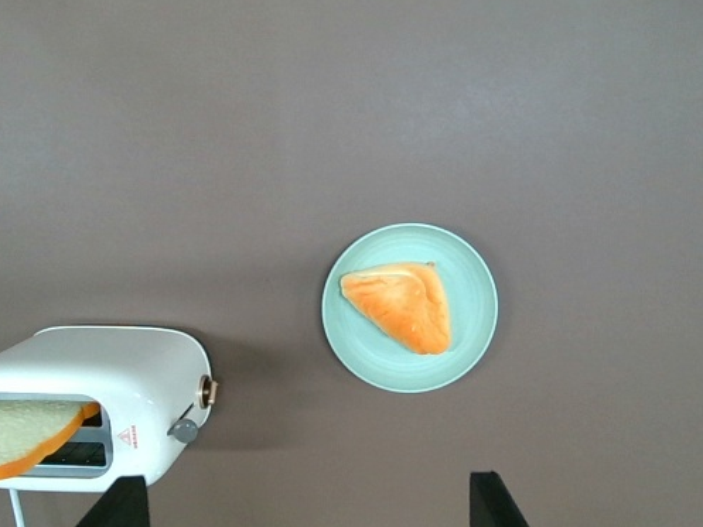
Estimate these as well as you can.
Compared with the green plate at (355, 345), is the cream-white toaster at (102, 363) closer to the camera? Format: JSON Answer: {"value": true}
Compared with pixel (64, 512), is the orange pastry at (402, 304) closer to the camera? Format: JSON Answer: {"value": true}
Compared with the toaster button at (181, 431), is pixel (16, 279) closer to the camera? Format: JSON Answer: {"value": false}
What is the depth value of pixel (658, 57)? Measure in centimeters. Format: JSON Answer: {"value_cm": 59.0}
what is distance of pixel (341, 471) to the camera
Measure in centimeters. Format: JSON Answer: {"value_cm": 67.9}
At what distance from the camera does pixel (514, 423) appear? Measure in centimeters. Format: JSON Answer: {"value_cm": 65.9}
